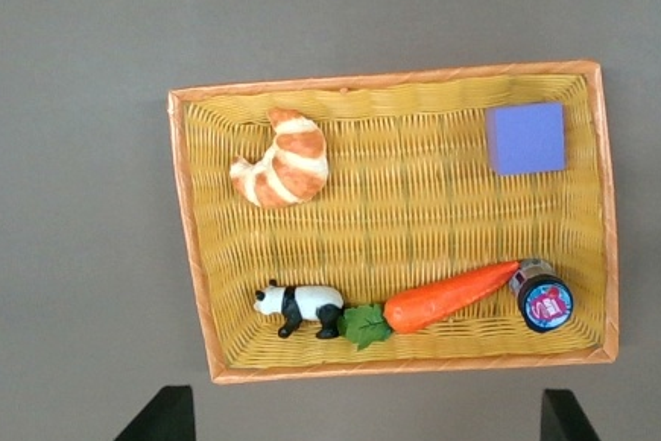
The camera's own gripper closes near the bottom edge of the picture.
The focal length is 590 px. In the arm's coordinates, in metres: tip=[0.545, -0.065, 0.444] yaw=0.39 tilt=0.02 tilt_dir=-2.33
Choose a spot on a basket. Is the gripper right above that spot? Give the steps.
Basket: at (415, 210)
Going straight down, the gripper lands at: (405, 219)
Offset right in the picture ≈ 0.011 m
Offset up in the picture ≈ 0.009 m
Picture right, in the arm's axes = (cos(yaw), sin(yaw)) = (cos(0.39), sin(0.39)) = (0.925, 0.380)
Picture up, in the arm's axes = (-sin(yaw), cos(yaw)) = (-0.380, 0.925)
Move = offset right × picture right + offset up × picture up = 0.011 × (0.925, 0.380) + 0.009 × (-0.380, 0.925) = (0.007, 0.013) m
New position = tip + move = (0.545, -0.065) + (0.007, 0.013) = (0.552, -0.052) m
Length of the move = √(0.007² + 0.013²) = 0.015 m
Lined up (within 0.02 m)? 0.015 < 0.02, so yes
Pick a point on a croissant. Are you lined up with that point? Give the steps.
Croissant: at (289, 175)
Going straight down, the gripper lands at: (405, 219)
Offset right in the picture ≈ -0.106 m
Offset up in the picture ≈ 0.050 m
Picture right, in the arm's axes = (cos(yaw), sin(yaw)) = (cos(0.39), sin(0.39)) = (0.925, 0.380)
Picture up, in the arm's axes = (-sin(yaw), cos(yaw)) = (-0.380, 0.925)
Move = offset right × picture right + offset up × picture up = -0.106 × (0.925, 0.380) + 0.050 × (-0.380, 0.925) = (-0.117, 0.006) m
New position = tip + move = (0.545, -0.065) + (-0.117, 0.006) = (0.428, -0.059) m
Length of the move = √((-0.117)² + 0.006²) = 0.117 m
Lined up (within 0.02 m)? 0.117 ≥ 0.02, so no
